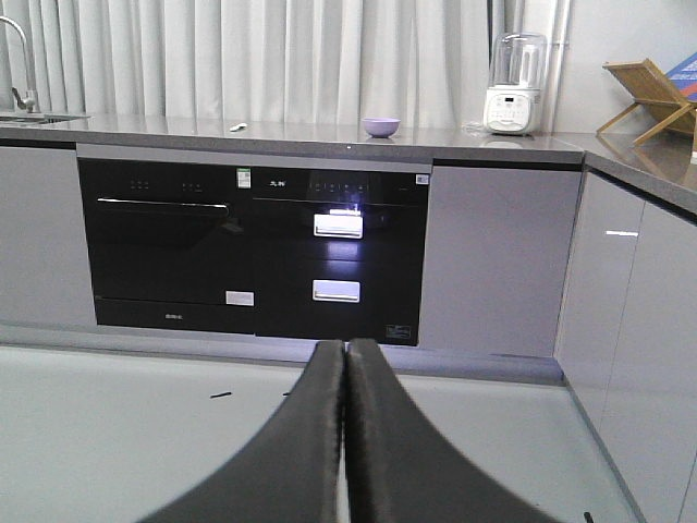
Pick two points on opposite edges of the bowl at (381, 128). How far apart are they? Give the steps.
Real span ~ 11.4 cm
Edge pixels: (364, 128), (398, 128)
Span in pixels = 398 - 364 = 34 px
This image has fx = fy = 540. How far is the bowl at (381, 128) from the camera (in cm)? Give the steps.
Distance from the camera = focal length * real span / span in pixels = 540 * 11.4 / 34 = 181.1 cm
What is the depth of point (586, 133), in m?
2.188
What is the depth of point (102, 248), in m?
1.885
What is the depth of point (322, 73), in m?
2.235
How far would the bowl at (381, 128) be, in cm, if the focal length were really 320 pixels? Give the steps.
Distance from the camera = focal length * real span / span in pixels = 320 * 11.4 / 34 = 107.3 cm
